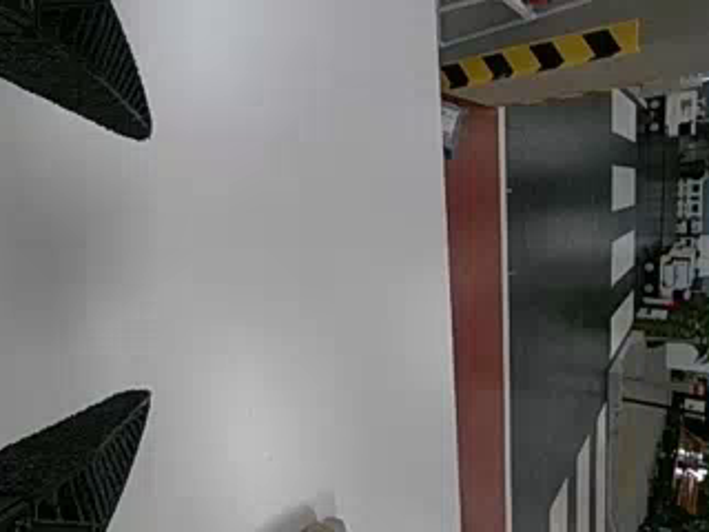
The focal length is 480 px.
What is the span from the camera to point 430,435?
0.508m

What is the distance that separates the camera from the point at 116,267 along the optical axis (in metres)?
0.248

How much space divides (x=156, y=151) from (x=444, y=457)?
441mm

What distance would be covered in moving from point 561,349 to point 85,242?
14.868 ft

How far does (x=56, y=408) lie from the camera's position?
0.229 metres

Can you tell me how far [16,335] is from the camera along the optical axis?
0.216m

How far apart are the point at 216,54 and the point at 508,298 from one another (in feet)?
9.880

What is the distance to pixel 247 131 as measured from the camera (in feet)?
0.996

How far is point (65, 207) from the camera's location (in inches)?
8.97

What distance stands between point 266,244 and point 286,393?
0.108 metres

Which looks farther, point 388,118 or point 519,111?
point 519,111

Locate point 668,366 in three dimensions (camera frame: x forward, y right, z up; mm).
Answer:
(8241, 5337, -1719)

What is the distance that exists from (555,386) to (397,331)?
13.544 feet

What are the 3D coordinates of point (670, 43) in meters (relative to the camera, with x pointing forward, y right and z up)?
(1.645, 1.078, 0.762)

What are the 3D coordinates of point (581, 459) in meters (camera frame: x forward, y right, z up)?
(4.990, 2.344, -2.006)

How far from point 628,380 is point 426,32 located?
23.047 feet

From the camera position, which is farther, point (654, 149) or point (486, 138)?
point (654, 149)

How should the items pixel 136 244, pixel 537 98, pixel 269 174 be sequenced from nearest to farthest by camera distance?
1. pixel 136 244
2. pixel 269 174
3. pixel 537 98

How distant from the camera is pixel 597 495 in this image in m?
5.652

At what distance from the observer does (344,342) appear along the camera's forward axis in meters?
0.390

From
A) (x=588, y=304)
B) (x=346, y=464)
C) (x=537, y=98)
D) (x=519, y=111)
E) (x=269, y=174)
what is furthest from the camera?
(x=588, y=304)

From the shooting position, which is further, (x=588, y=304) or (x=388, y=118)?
(x=588, y=304)

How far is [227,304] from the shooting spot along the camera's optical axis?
30.1 centimetres
